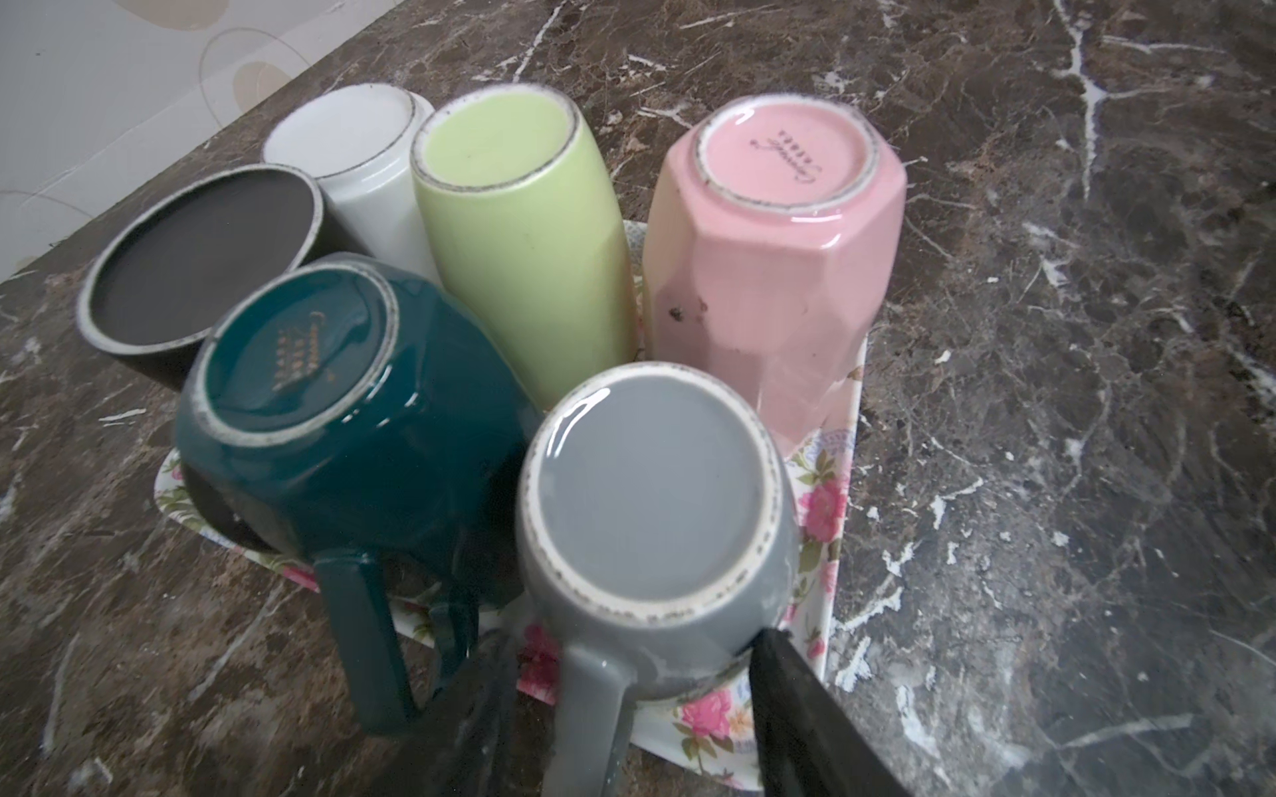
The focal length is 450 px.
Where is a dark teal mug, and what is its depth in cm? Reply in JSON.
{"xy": [356, 413], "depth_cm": 9.3}
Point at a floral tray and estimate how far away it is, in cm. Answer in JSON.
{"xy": [698, 734], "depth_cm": 15.0}
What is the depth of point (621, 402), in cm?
9.5
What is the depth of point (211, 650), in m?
0.185
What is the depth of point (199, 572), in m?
0.201
